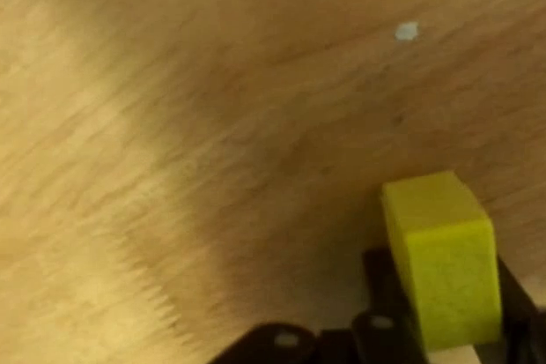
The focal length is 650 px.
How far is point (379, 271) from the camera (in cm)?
15.5
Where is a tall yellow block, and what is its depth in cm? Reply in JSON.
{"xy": [450, 265], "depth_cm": 13.3}
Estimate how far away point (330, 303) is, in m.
0.173
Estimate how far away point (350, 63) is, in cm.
14.9
